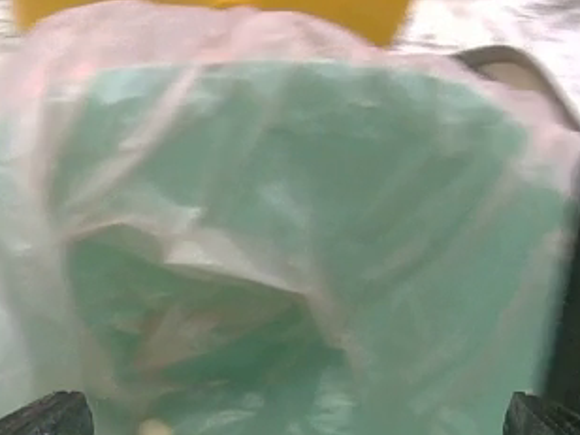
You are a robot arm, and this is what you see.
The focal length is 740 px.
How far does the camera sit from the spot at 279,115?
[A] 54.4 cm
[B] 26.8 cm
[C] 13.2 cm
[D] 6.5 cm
B
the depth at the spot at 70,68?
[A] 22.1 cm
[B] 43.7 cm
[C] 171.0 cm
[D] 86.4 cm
A
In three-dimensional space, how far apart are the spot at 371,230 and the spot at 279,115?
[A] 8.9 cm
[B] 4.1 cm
A
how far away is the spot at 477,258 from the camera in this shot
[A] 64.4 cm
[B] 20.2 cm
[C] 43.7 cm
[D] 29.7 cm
D
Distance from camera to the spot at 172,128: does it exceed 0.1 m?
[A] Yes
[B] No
A
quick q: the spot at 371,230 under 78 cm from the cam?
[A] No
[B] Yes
B
